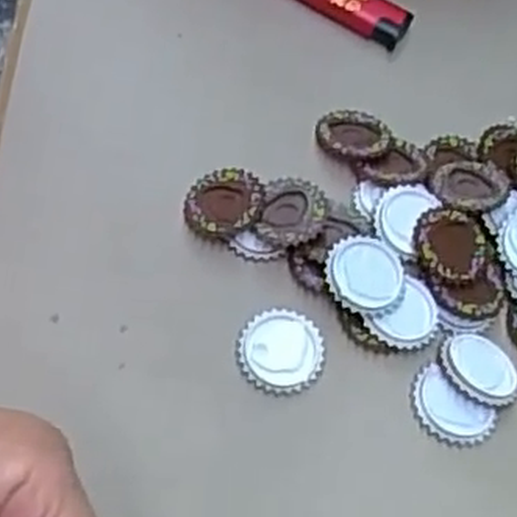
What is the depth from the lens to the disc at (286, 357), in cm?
31.4
